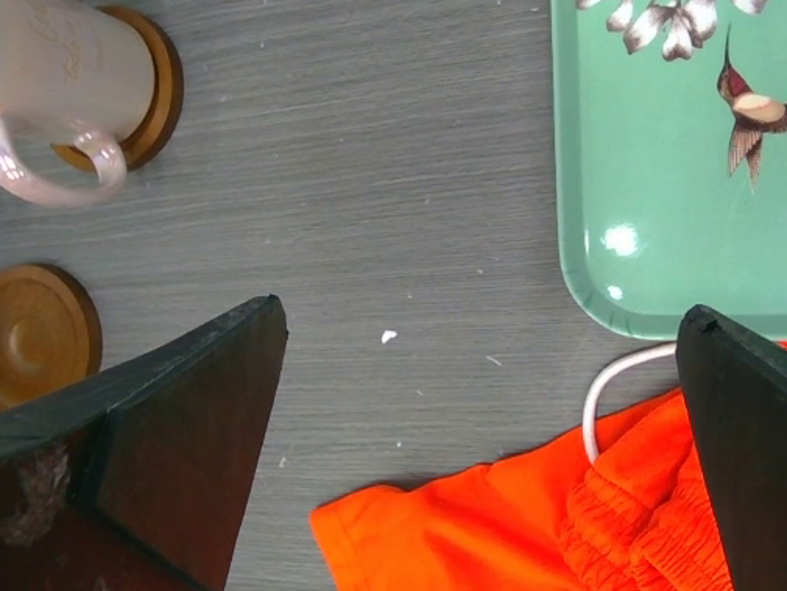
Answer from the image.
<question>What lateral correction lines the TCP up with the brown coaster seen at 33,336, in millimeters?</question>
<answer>307 mm left</answer>
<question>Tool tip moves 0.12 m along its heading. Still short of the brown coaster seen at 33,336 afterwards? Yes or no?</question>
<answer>yes</answer>
